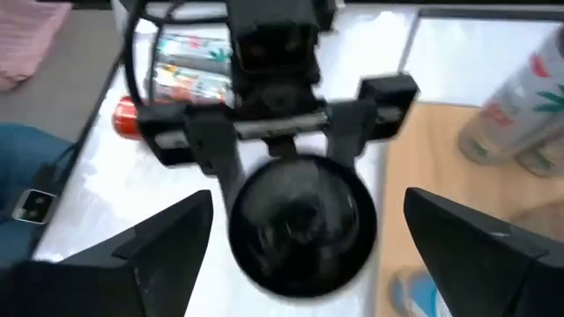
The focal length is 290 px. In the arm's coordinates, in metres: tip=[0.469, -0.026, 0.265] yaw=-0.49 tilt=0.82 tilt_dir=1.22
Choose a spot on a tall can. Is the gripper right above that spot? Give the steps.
Tall can: pixel (520, 118)
Going straight down, the gripper lands at: (308, 207)
Error right in the picture ≈ 0.171 m
Error up in the picture ≈ 0.102 m
Picture right, in the arm's axes = (cos(yaw), sin(yaw)) = (cos(-0.49), sin(-0.49)) = (0.882, -0.471)
Picture up, in the arm's axes = (-sin(yaw), cos(yaw)) = (0.471, 0.882)
Move = error right × picture right + error up × picture up = 0.171 × (0.882, -0.471) + 0.102 × (0.471, 0.882) = (0.199, 0.009) m
Target = tip + move = (0.469, -0.026) + (0.199, 0.009) = (0.668, -0.017) m
Distance to move = √(0.199² + 0.009²) = 0.199 m
Lined up (within 0.02 m)? 0.199 ≥ 0.02, so no
